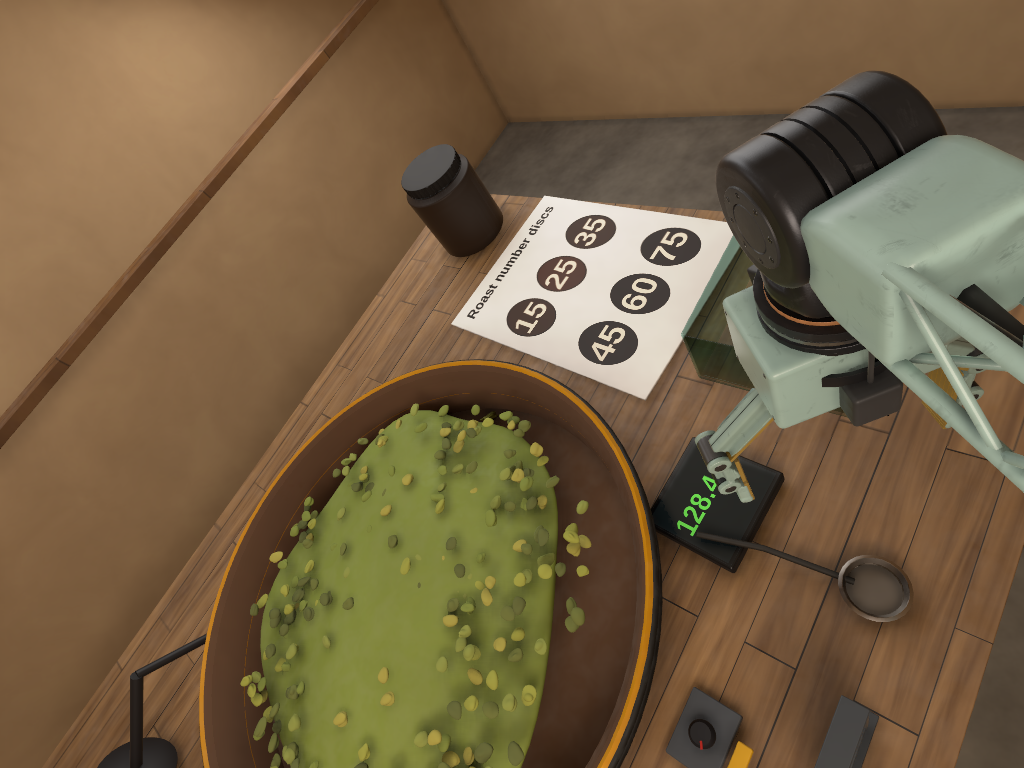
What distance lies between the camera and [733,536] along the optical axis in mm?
1128

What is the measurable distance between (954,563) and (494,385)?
0.978 meters

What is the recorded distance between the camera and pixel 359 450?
1681mm

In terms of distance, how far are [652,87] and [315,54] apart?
5.424ft

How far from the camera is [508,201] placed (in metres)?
2.083

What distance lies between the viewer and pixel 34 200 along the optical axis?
2.182 meters

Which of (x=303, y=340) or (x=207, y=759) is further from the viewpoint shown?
(x=303, y=340)

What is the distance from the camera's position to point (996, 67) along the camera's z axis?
7.004ft

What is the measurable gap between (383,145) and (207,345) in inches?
55.84

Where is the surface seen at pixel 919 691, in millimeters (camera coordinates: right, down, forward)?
(642, 484, 918)

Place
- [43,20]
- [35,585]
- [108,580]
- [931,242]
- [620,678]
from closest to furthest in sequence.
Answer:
[931,242] → [620,678] → [43,20] → [35,585] → [108,580]

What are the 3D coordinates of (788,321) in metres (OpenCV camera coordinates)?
(0.175, -0.040, 0.369)

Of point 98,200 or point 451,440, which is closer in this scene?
point 451,440

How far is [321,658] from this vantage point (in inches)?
48.95

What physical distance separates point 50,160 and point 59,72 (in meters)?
0.317

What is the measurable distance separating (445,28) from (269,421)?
241.1 centimetres

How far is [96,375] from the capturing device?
2.476 m

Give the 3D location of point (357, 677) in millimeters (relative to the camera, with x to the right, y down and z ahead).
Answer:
(-311, 591, 1173)

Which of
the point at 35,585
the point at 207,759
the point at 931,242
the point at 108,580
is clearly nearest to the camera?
the point at 931,242

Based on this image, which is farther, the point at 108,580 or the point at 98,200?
the point at 108,580

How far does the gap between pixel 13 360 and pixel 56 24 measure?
1250 millimetres

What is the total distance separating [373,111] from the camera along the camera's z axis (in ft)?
10.200

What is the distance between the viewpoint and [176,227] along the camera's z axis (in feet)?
7.272
